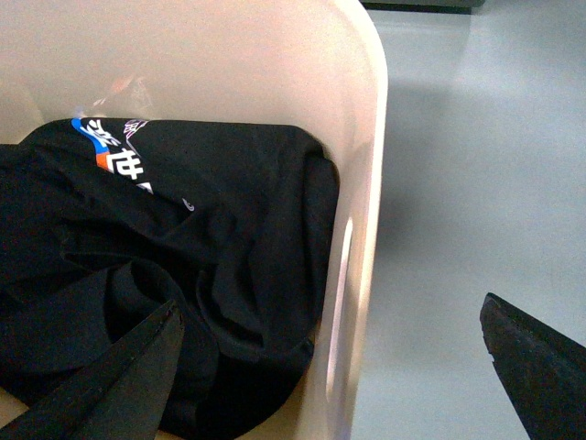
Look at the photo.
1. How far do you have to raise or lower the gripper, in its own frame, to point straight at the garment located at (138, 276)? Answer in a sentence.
The TCP, moving up or down in the end effector's frame to center on the garment located at (138, 276), needs to go 10.0 cm down.
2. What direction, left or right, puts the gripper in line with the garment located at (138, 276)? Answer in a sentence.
The garment located at (138, 276) lies to the gripper's left.
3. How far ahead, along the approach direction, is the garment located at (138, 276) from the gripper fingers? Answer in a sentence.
The forward distance from the fingertips along the gripper's axis to the garment located at (138, 276) is 13.9 cm.
